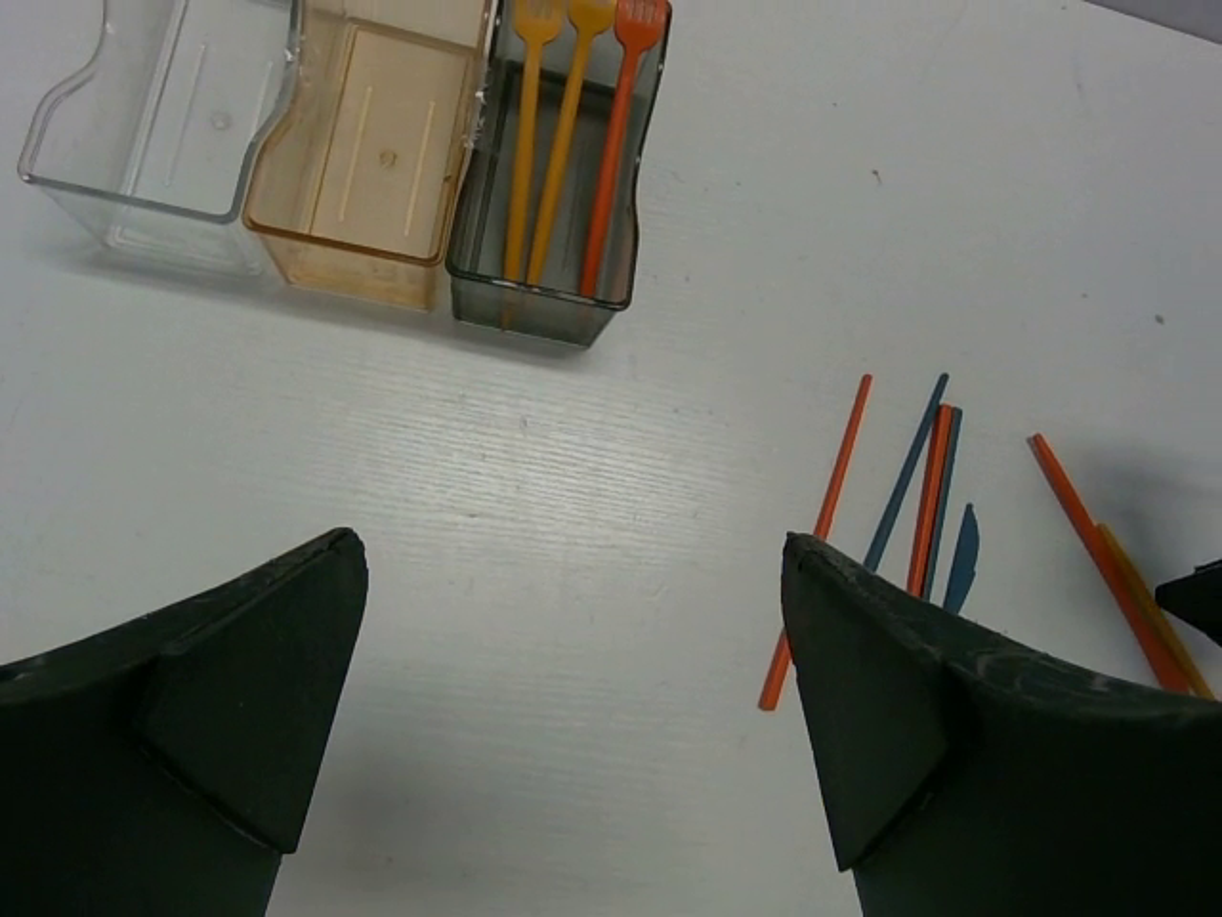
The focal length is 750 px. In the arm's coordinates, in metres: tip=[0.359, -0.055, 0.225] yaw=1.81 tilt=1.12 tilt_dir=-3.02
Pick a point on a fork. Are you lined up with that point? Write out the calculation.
Fork: pixel (646, 37)
Spot straight below the gripper: (480, 596)
Error right in the image ~ 0.062 m
Error up in the image ~ 0.257 m
Image right, in the arm's axes = (cos(yaw), sin(yaw)) = (cos(1.81), sin(1.81)) = (-0.237, 0.972)
Image up, in the arm's axes = (-sin(yaw), cos(yaw)) = (-0.972, -0.237)
Move = error right * image right + error up * image up = 0.062 * (-0.237, 0.972) + 0.257 * (-0.972, -0.237) = (-0.264, -0.001) m
Goal = tip + move = (0.359, -0.055) + (-0.264, -0.001) = (0.095, -0.056) m
Length of the move = sqrt((-0.264)**2 + (-0.001)**2) = 0.264 m
Lined up (within 0.02 m)? 0.264 >= 0.02, so no
